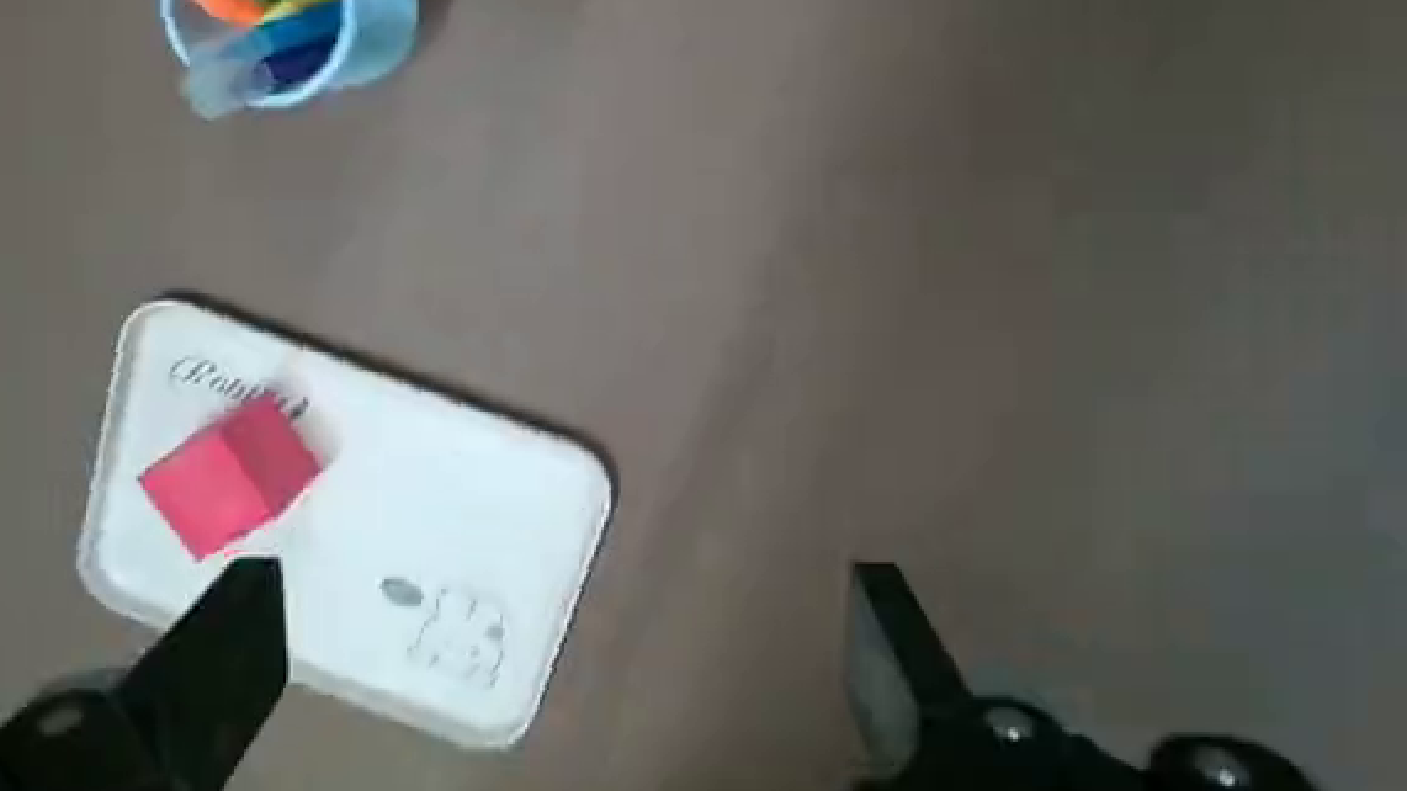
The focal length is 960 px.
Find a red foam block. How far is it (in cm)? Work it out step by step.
Position in the image: (230, 479)
Edge pixels: (201, 430), (269, 520)
Span in pixels = sqrt((269 - 201)**2 + (520 - 430)**2) = 113 px
True span ~ 6.1 cm
Depth = focal length * true span / span in pixels = 960 * 6.1 / 113 = 51.8 cm
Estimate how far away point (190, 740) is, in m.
0.111
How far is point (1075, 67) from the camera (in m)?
0.478
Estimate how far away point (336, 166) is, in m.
0.528
